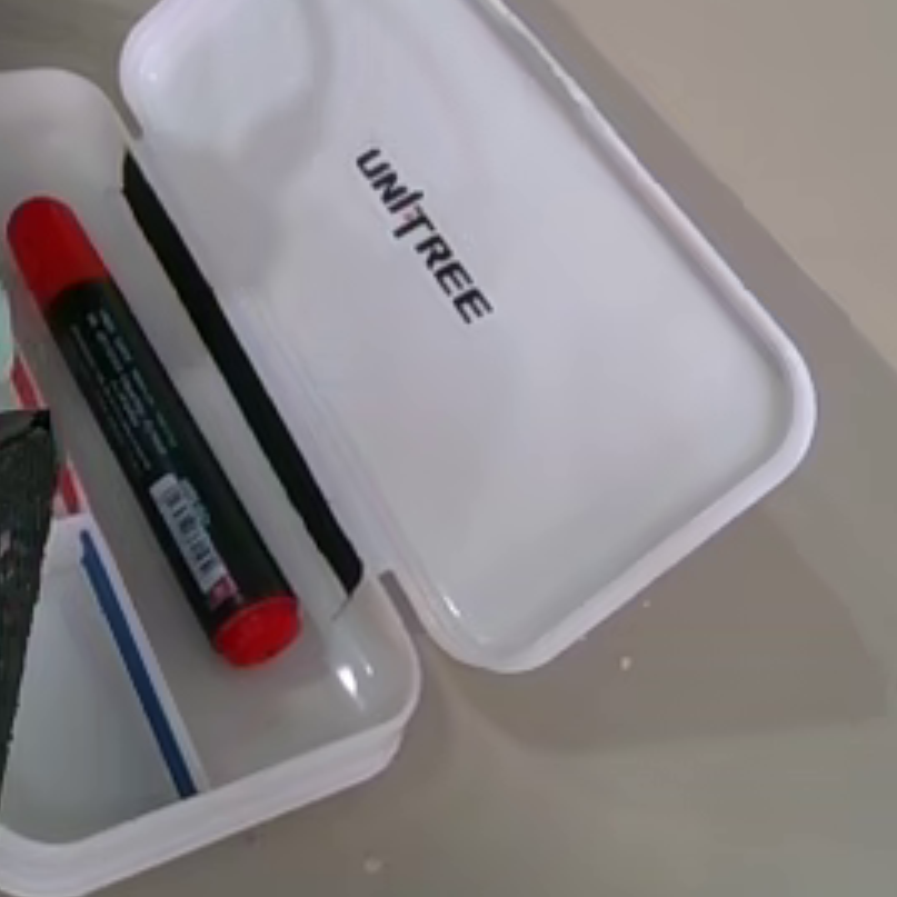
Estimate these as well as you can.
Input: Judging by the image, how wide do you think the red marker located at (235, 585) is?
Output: Close to 17 millimeters.
